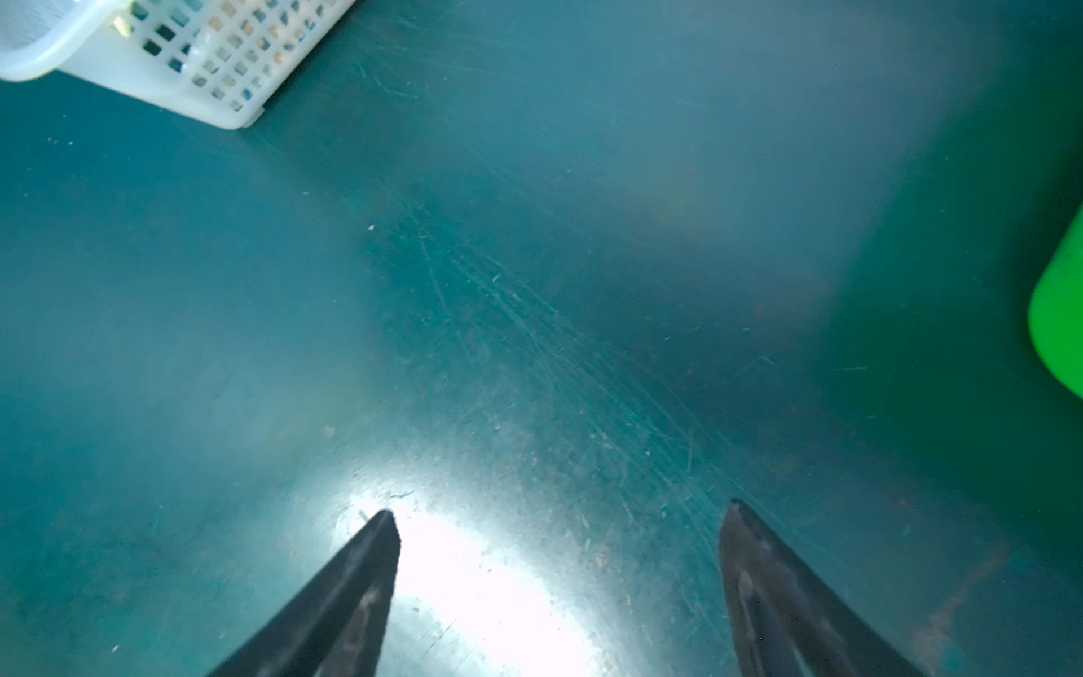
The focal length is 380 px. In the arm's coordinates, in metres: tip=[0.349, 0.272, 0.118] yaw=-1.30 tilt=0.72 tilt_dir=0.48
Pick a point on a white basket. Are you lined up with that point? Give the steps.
White basket: pixel (201, 57)
Spot straight below the gripper: (576, 467)
Offset right in the image: about -0.208 m
Offset up in the image: about 0.213 m
Image right, in the arm's axes = (cos(yaw), sin(yaw)) = (cos(-1.30), sin(-1.30)) = (0.267, -0.964)
Image up, in the arm's axes = (-sin(yaw), cos(yaw)) = (0.964, 0.267)
Move = offset right * image right + offset up * image up = -0.208 * (0.267, -0.964) + 0.213 * (0.964, 0.267) = (0.150, 0.257) m
Target = tip + move = (0.349, 0.272) + (0.150, 0.257) = (0.499, 0.529) m
Distance to move = sqrt(0.150^2 + 0.257^2) = 0.298 m
Lined up (within 0.02 m)? 0.298 >= 0.02, so no
